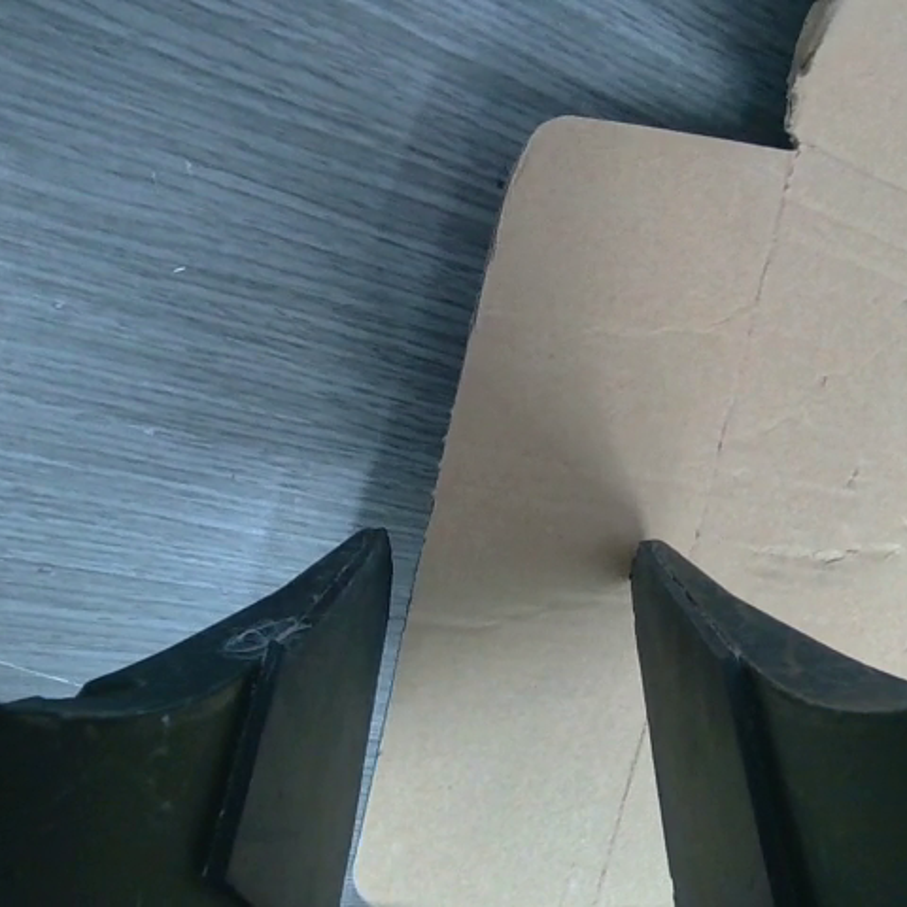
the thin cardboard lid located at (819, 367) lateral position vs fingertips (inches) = right by 2.7
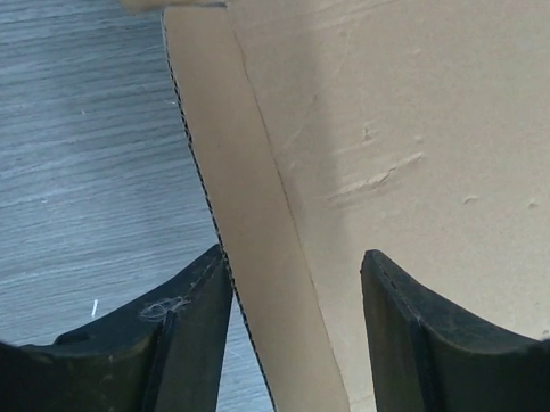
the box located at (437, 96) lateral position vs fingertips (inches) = right by 2.4
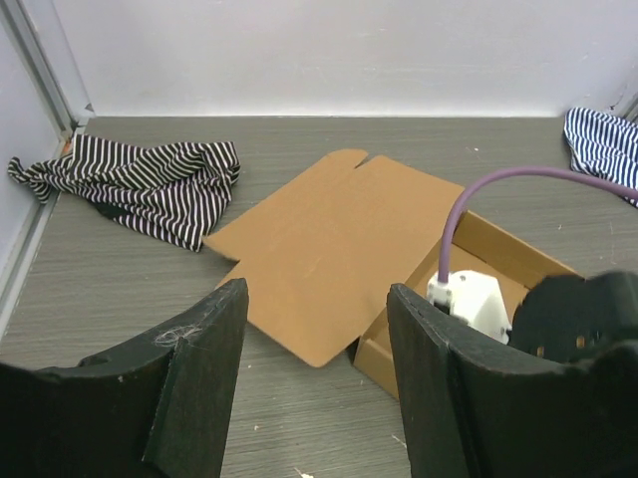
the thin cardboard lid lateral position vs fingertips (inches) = right by 1.3
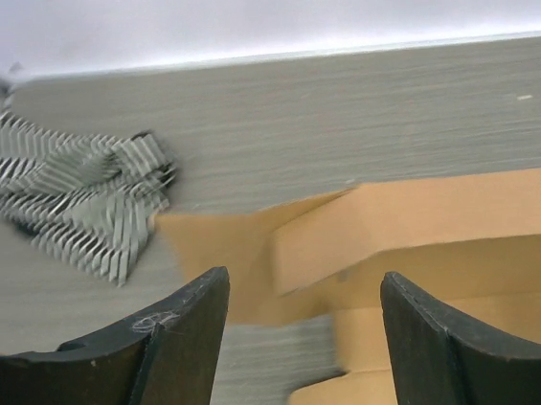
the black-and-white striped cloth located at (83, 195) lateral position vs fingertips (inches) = left by 10.2
